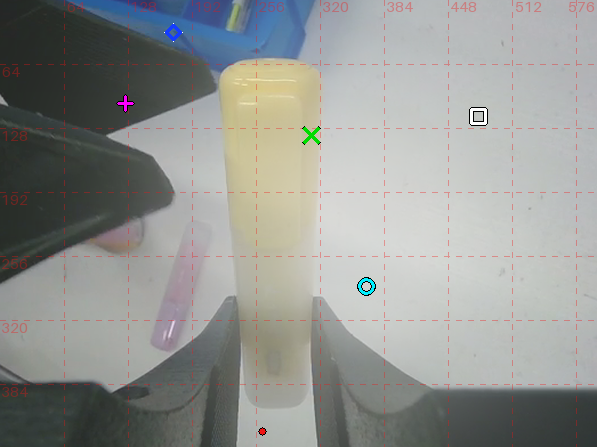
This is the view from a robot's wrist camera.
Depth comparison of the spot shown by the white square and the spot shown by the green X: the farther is the spot shown by the white square.
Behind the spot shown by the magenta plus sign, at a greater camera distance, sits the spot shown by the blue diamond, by 20.7 cm.
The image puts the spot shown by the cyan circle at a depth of 37.3 cm.
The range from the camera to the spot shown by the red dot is 37.5 cm.
